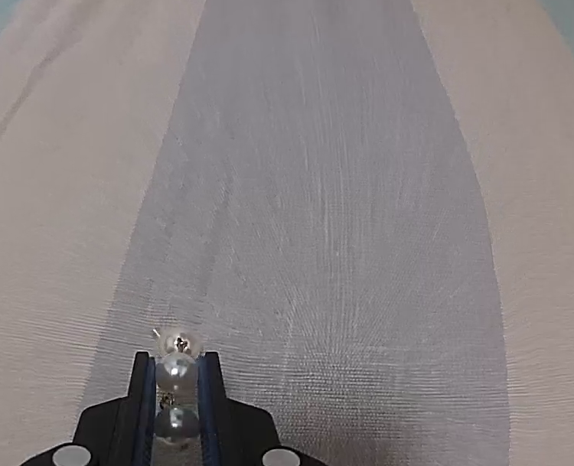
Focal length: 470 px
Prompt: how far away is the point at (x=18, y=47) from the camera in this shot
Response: 25 cm

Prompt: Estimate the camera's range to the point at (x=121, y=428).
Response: 8 cm

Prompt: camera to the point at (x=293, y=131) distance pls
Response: 22 cm

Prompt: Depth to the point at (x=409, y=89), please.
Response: 25 cm

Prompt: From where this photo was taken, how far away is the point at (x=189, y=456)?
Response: 13 cm

